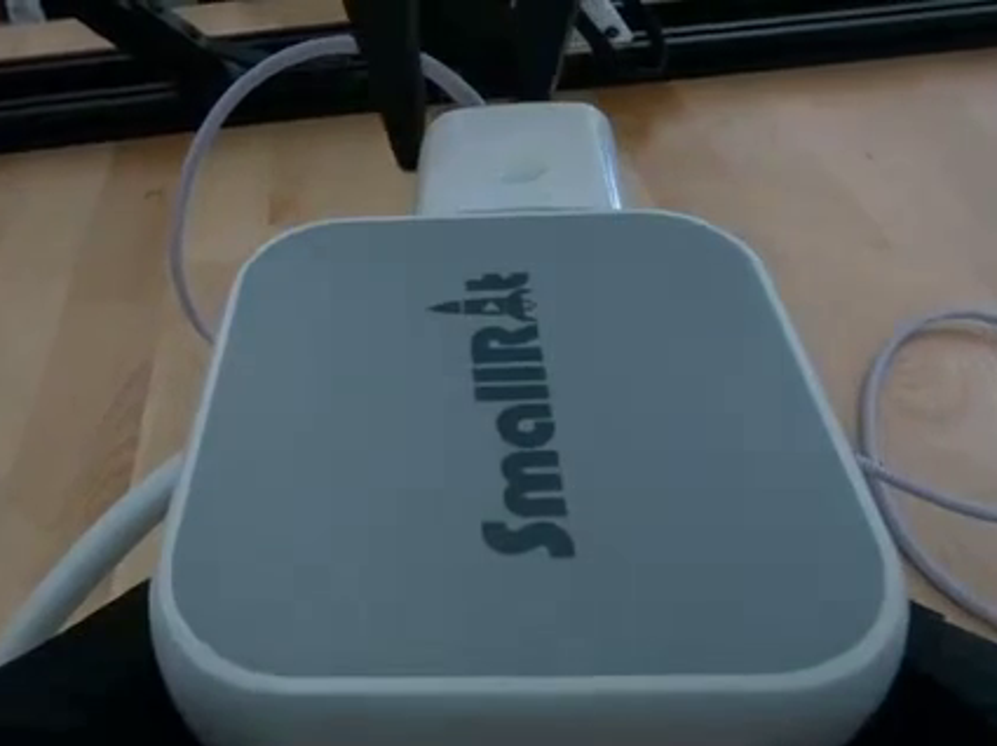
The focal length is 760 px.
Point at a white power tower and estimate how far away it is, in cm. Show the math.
Location: (503, 446)
Edge pixels: (165, 526), (883, 526)
Size in the image = 883 - 165 = 718 px
Actual size ≈ 6.0 cm
Depth = focal length * actual size / size in the image = 760 * 6.0 / 718 = 6.4 cm
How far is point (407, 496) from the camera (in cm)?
6.6
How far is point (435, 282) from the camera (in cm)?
8.1
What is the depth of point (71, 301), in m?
0.316
